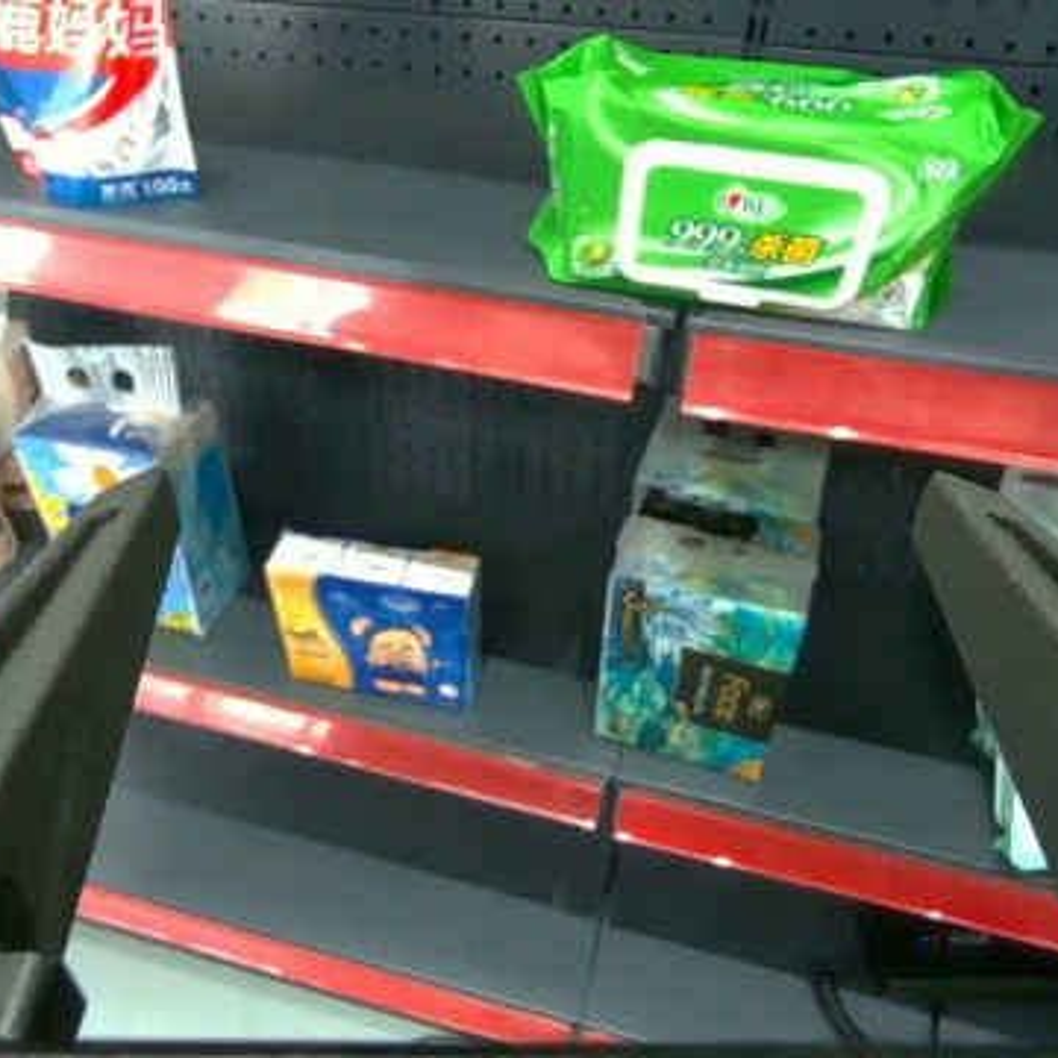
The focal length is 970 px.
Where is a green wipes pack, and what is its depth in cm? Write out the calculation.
Pixel: (777, 163)
Edges: (548, 162), (970, 202)
Apparent span = sqrt((970 - 548)**2 + (202 - 162)**2) = 424 px
True span ~ 18.8 cm
Distance from the camera = focal length * true span / apparent span = 970 * 18.8 / 424 = 43.0 cm
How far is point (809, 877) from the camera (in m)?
0.708
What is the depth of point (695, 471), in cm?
70.4
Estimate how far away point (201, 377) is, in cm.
95.9
